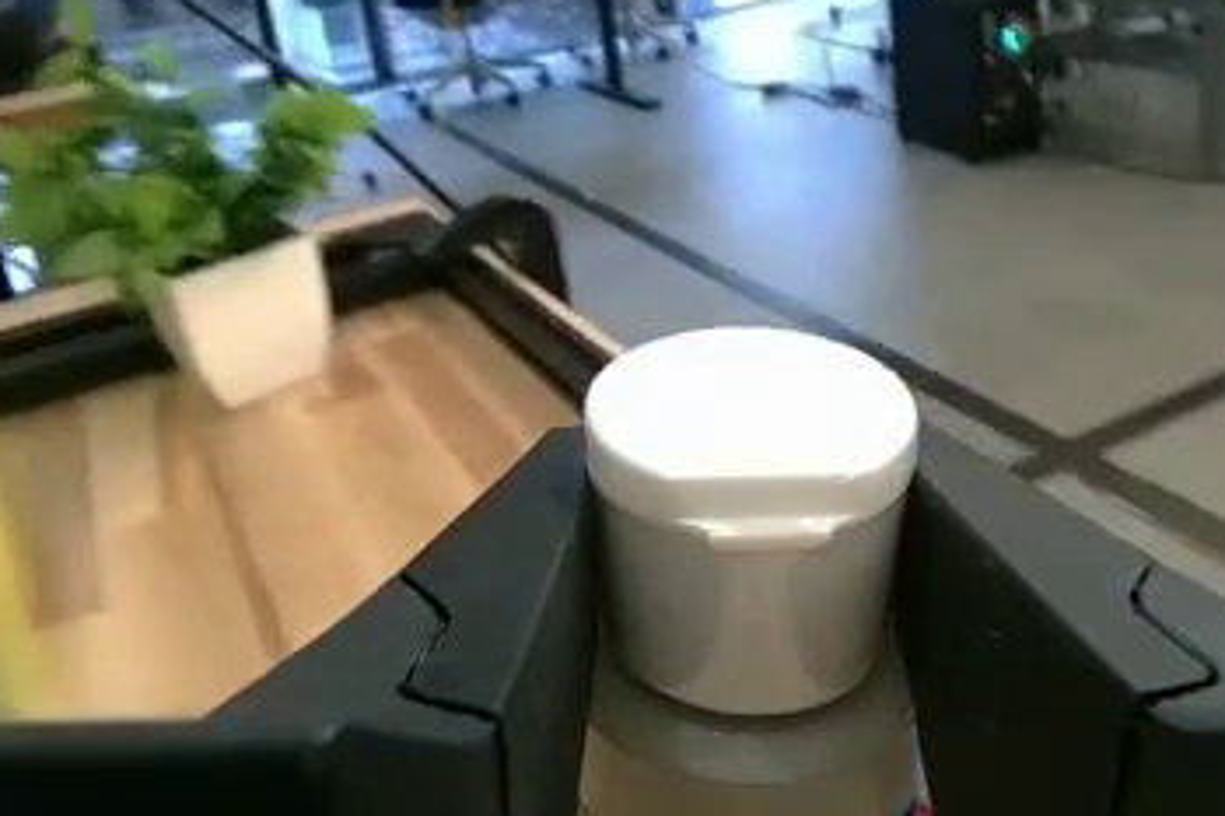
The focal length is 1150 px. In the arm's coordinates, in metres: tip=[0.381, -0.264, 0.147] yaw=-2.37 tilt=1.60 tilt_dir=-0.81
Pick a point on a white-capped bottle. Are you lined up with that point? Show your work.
White-capped bottle: at (747, 590)
Where the gripper would land if lowered vertically: (761, 488)
Error right in the image ≈ -0.003 m
Error up in the image ≈ -0.020 m
Image right, in the arm's axes = (cos(yaw), sin(yaw)) = (cos(-2.37), sin(-2.37)) = (-0.717, -0.697)
Image up, in the arm's axes = (-sin(yaw), cos(yaw)) = (0.697, -0.717)
Move = error right * image right + error up * image up = -0.003 * (-0.717, -0.697) + (-0.020) * (0.697, -0.717) = (-0.012, 0.016) m
New position = tip + move = (0.381, -0.264) + (-0.012, 0.016) = (0.369, -0.248) m
Distance to move = sqrt((-0.012)^2 + 0.016^2) = 0.02000 m
Lined up (within 0.02 m)? 0.02000 >= 0.02, so no
